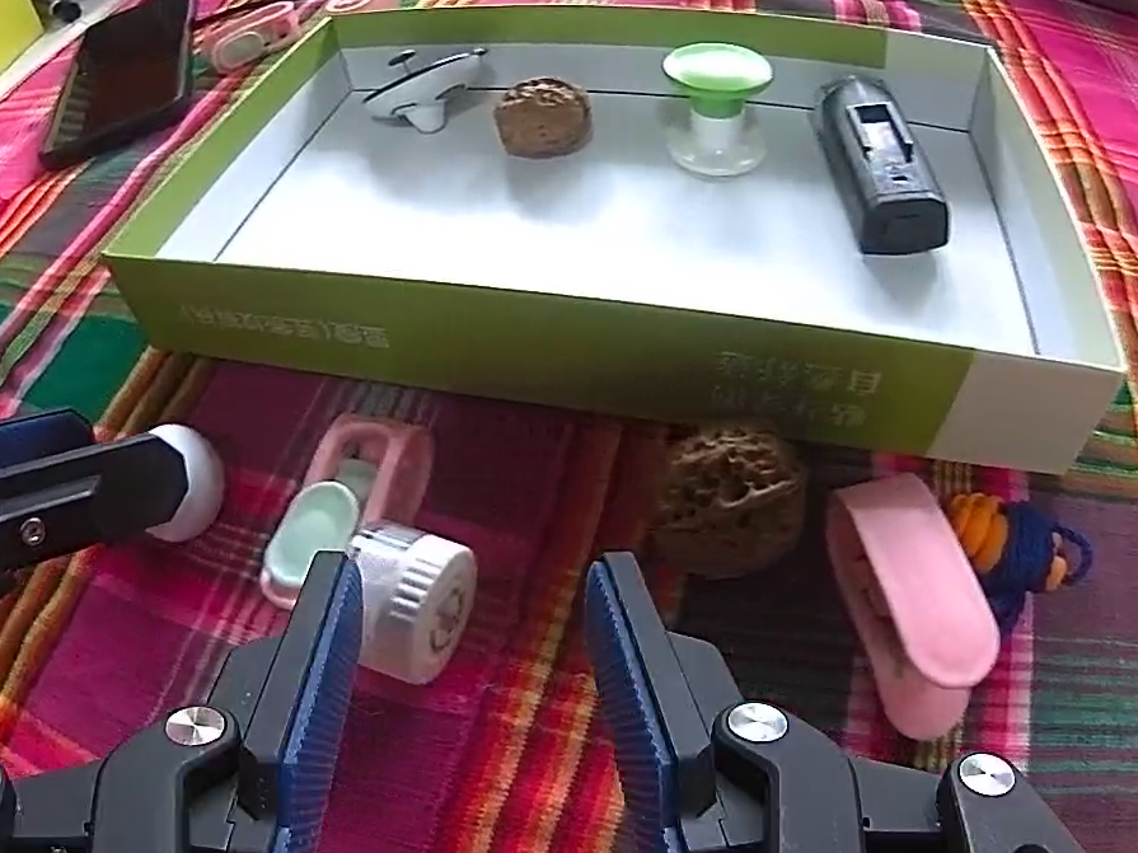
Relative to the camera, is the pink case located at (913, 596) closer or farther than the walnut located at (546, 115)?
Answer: closer
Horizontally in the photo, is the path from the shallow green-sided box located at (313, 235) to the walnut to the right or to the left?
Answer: right
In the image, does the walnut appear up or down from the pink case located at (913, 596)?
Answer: up
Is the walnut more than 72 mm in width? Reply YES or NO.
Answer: NO
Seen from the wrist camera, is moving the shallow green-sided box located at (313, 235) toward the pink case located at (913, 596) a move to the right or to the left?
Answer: right
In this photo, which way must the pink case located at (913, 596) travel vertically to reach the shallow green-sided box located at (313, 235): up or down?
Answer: up
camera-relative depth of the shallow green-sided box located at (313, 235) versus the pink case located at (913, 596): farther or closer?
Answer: farther
